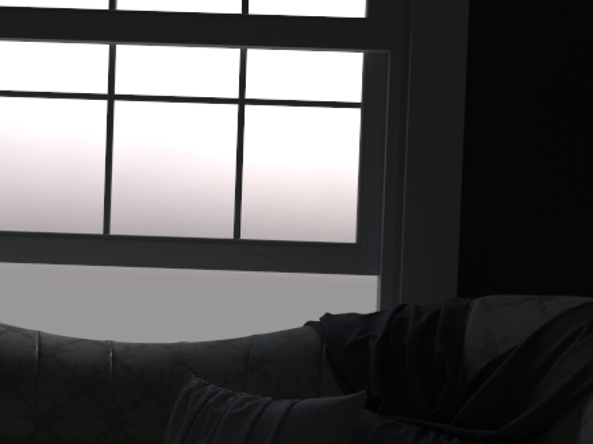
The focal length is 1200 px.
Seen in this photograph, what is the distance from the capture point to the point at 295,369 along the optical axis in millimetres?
3278

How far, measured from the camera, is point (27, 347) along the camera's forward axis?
3.31 m

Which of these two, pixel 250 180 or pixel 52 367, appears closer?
pixel 52 367

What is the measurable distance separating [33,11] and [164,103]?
51 cm

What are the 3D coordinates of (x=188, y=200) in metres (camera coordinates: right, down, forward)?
(-0.36, -0.07, 3.93)

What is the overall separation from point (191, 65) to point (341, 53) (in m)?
0.49

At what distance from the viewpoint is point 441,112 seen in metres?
3.87

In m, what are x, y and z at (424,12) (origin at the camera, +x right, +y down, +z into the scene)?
(0.40, -0.66, 3.89)

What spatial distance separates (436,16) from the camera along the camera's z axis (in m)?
3.89

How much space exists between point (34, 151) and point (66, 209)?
22 cm

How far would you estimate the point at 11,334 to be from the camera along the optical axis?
3356mm

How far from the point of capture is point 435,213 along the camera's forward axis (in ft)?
12.7

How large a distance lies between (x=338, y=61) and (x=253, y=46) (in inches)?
11.4

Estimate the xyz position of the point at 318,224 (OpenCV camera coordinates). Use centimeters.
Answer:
(7, 1, 395)

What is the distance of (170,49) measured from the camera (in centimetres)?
395

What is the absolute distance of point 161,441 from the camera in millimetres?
3201

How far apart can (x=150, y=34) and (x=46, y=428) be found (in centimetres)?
136

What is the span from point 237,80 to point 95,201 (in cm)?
61

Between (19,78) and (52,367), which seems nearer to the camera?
(52,367)

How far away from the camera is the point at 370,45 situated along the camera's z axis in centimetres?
390
